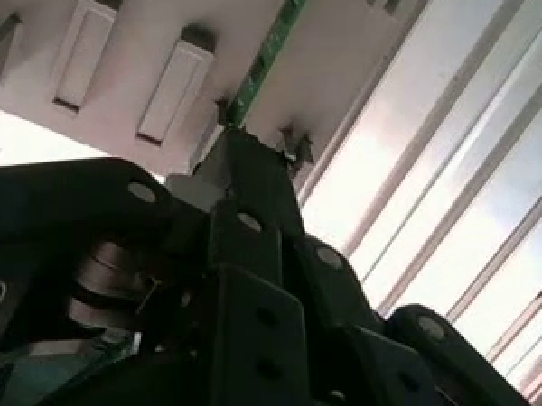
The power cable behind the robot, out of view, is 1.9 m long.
Please tell me the depth of the ram @ (x=286, y=15) as seen from the camera. (in cm) Just the number.
Answer:
32.0
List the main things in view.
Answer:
Black gripper, green strip, pale slotted panel, slatted surface
How far away does the spot at pixel (x=129, y=96) sit from the point where this was shot (cm)? Just the number.
Answer:
34.2
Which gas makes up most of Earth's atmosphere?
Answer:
Nitrogen
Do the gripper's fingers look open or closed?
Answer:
Closed or nearly closed
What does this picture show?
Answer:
A black robot gripper reaches toward a thin green strip beside a pale panel with rectangular slots, with a bright slatted surface to the right.
From the camera's point of view, which is nearer: the spot at pixel (x=69, y=29) or the spot at pixel (x=371, y=396)?
Answer:
spot at pixel (x=371, y=396)
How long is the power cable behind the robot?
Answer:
The power cable is 1.9 m long.
